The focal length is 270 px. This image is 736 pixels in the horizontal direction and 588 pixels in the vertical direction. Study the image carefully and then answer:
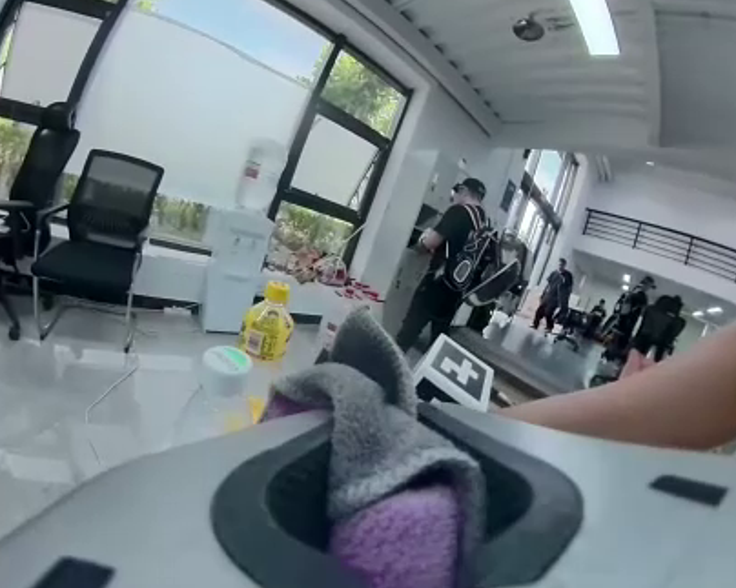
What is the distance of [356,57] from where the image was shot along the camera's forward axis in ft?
6.660

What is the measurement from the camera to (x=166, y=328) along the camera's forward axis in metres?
1.603

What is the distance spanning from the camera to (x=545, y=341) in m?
4.044

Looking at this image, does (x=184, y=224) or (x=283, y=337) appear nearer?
(x=283, y=337)

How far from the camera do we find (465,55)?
1.944 meters

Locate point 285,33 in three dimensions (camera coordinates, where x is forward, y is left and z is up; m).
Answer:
(1.681, 0.740, 2.158)

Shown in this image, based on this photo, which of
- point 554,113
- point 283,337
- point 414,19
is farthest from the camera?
point 554,113

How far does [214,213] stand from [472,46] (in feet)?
8.892

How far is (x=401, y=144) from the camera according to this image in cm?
248.2

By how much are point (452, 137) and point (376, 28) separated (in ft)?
4.613

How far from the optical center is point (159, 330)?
1548 millimetres

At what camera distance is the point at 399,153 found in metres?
2.487

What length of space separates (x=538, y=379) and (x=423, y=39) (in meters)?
3.419

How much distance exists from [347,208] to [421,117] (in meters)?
1.202

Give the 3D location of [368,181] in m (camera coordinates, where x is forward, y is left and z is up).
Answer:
(2.669, -0.001, 1.160)

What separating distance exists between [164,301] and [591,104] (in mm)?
4022

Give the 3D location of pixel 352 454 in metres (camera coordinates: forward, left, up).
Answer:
(0.079, 0.005, -0.049)

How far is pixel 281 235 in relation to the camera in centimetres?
241.3

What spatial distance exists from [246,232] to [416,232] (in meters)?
1.435

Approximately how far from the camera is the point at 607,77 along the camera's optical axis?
4.420 ft

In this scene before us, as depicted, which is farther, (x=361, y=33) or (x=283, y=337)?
(x=361, y=33)

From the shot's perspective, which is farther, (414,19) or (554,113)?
(554,113)

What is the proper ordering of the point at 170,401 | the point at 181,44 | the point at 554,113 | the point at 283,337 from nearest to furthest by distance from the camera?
1. the point at 283,337
2. the point at 170,401
3. the point at 181,44
4. the point at 554,113
